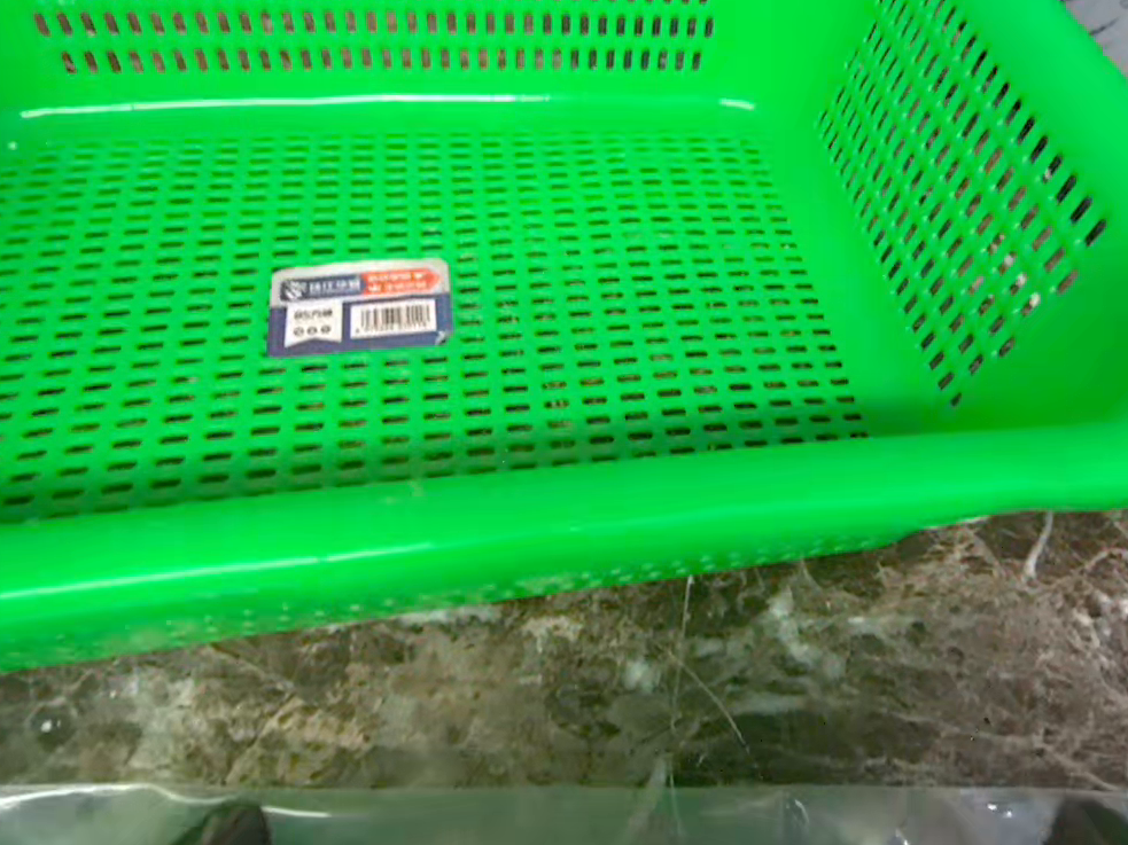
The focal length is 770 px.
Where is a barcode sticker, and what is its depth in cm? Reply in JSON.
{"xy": [344, 307], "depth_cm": 24.3}
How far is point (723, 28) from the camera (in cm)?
30.3
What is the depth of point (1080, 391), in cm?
18.4
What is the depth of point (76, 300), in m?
0.234
